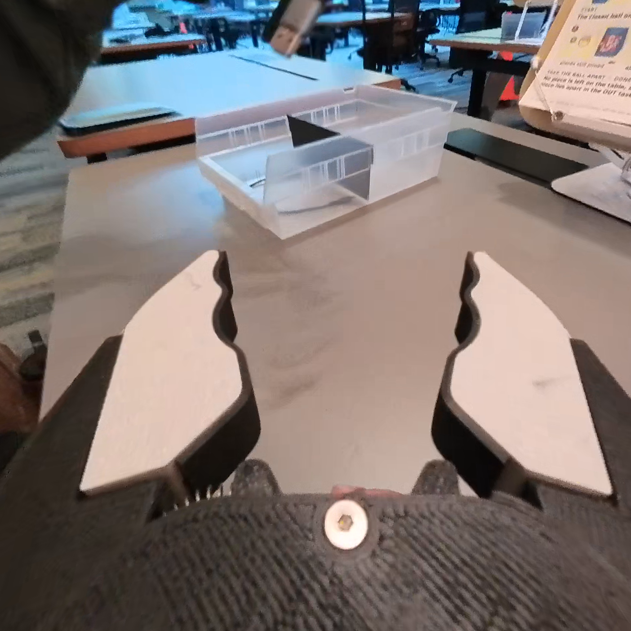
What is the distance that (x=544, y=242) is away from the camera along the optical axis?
0.36 m

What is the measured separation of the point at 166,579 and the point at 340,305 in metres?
0.28

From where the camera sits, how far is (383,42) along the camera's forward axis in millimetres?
3001

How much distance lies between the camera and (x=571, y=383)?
0.07 m

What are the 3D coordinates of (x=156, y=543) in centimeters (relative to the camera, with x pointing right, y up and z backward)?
(-2.1, -3.0, -5.4)

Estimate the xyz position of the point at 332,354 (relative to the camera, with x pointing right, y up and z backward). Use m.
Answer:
(0.015, -0.028, -0.289)

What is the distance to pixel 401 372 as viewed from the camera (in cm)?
26.8

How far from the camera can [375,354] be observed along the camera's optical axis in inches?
11.17

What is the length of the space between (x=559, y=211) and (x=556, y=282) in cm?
14.9

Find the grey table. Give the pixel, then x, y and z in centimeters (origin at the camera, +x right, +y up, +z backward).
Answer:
[335, 307], at (1.9, 0.9, -32.6)

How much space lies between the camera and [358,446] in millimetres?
234

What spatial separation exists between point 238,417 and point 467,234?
38.2 cm

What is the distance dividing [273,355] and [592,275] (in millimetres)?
300

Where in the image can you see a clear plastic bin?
(405, 139)

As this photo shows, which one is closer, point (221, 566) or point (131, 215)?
point (221, 566)

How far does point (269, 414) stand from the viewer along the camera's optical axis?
0.848ft

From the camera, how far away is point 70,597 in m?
0.05
